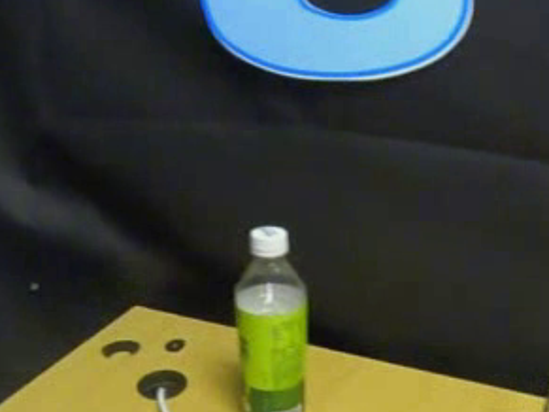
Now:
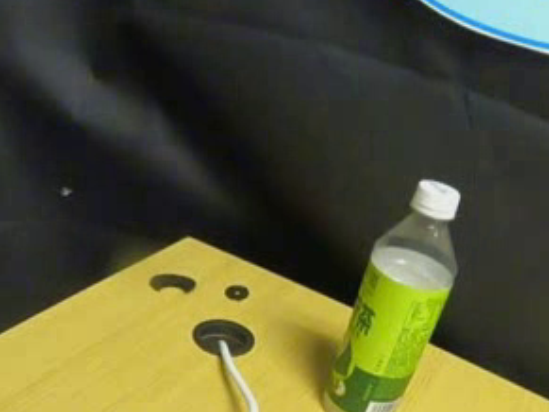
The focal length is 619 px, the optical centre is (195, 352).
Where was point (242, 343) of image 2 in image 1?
[177, 386]
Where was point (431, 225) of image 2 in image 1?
[270, 263]
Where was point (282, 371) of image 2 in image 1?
[211, 403]
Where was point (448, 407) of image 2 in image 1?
[356, 404]
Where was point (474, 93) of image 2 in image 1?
[318, 133]
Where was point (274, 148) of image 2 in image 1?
[179, 216]
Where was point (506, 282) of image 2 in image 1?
[400, 285]
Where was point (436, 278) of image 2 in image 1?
[290, 302]
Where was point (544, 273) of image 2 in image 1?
[427, 272]
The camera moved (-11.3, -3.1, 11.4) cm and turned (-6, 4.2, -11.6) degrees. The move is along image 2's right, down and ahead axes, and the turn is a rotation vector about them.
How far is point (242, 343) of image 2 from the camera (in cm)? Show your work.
In image 1: (177, 386)
Lens distortion: small
Without the rotation = (177, 386) rotated by (6, -4.2, 11.6) degrees = (132, 313)
Parallax in x = 132 - 242 = -110 px
Pixels from centre = 132 - 195 = -63 px
Depth = (focal length * move right - pixels from centre * move ahead) / parallax = (619 * (-11.3) - (-63) * 11.4) / (-110) = (-6994.7 - (-718.2)) / (-110) = -6276.5 / (-110) = 57.1 cm
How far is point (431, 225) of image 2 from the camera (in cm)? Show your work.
In image 1: (270, 263)
Lens distortion: too large to triangulate
Depth by eye ≈ 39.2 cm
